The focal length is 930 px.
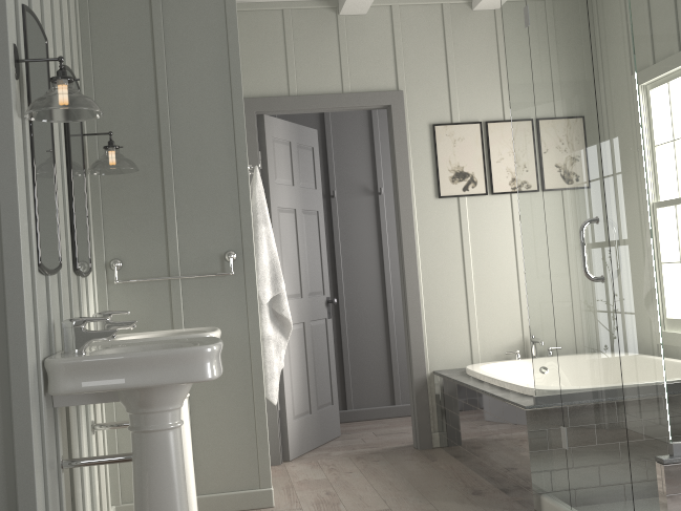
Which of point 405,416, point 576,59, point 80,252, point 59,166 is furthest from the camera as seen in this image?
point 405,416

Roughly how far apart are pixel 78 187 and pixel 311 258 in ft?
7.96

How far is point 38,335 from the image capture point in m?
2.84

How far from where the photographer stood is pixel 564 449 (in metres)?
3.74

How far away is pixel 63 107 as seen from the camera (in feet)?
8.89

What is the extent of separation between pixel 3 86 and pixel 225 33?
2010mm

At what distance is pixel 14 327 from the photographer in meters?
2.67

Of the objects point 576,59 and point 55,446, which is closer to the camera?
point 55,446

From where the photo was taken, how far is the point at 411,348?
18.5 feet

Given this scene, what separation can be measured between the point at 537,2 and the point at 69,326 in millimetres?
2153

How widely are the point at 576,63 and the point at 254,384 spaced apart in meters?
2.19

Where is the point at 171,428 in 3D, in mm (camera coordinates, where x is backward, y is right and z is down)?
(-3074, -557, 570)

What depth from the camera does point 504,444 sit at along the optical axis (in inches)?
172

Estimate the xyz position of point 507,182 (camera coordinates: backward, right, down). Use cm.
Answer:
(-577, 104, -46)

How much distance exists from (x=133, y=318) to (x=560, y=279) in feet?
6.67

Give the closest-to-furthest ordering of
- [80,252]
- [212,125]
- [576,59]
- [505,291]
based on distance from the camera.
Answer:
[576,59] → [80,252] → [212,125] → [505,291]

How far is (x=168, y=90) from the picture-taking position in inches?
177

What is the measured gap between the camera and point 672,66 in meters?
2.88

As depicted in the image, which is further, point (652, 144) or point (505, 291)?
point (505, 291)

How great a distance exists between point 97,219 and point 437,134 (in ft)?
7.41

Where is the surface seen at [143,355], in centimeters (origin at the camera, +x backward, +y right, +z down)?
(-287, -61, 31)

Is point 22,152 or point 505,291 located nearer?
point 22,152

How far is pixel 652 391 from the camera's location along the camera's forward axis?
116 inches
